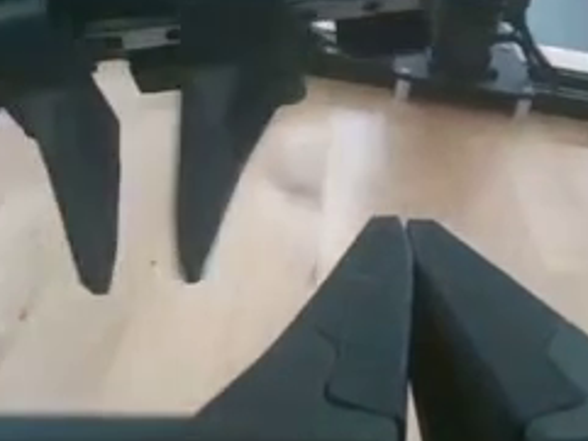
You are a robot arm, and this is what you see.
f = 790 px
Query: Hey, which is nearer the camera, pixel column 140, row 276 or pixel column 101, row 18? Use a full sentence.
Result: Of pixel column 140, row 276 and pixel column 101, row 18, the shallower in depth is pixel column 101, row 18.
Query: Hey, which is nearer the camera, pixel column 445, row 425 or pixel column 89, row 420? Use a full sentence.
Result: Of pixel column 445, row 425 and pixel column 89, row 420, the shallower in depth is pixel column 89, row 420.
Query: Hey, which is nearer the camera, pixel column 259, row 35 or pixel column 389, row 135? Use a full sentence.
Result: Of pixel column 259, row 35 and pixel column 389, row 135, the shallower in depth is pixel column 259, row 35.
Query: how far apart pixel column 140, row 276 and pixel column 89, row 420
Round it. Use a full sentence.
Result: The distance separating pixel column 140, row 276 and pixel column 89, row 420 is roughly 41 cm.
Query: how far away is pixel column 445, row 425 from pixel column 259, row 35
Round it. Use a full sentence.
Result: Between pixel column 259, row 35 and pixel column 445, row 425, the distance is 16 cm.
